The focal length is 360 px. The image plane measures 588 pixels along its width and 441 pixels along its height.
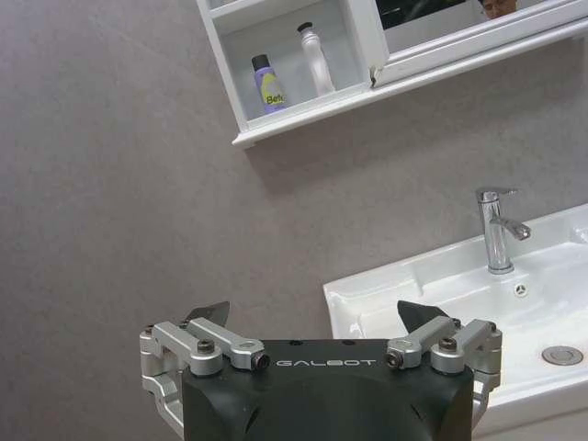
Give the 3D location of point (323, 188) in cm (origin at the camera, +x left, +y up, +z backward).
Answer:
(-4.8, 6.3, -61.8)

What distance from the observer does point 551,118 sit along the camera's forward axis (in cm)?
60.8

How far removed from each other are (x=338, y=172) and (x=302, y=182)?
63mm

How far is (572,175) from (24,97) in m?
0.937

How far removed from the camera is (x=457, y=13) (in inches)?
25.12

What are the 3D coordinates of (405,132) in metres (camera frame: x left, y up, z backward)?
(-0.185, 0.156, -0.607)

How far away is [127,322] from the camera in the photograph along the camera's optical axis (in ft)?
2.121

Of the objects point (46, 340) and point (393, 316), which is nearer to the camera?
point (393, 316)

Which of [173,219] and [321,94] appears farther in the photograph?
[173,219]

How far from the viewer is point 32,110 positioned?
58.7cm

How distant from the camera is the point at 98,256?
0.628 metres

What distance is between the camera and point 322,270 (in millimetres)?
639

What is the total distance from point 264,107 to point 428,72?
0.245m

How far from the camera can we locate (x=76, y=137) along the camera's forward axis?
1.954ft

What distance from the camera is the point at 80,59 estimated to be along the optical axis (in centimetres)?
57.6

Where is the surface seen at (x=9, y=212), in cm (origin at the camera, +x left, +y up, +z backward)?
(49.1, 2.2, -61.3)

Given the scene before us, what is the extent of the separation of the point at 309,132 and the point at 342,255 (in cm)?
21.9

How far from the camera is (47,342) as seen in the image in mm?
651

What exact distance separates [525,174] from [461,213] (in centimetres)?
13.0

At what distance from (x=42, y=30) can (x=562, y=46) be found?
83.5 centimetres
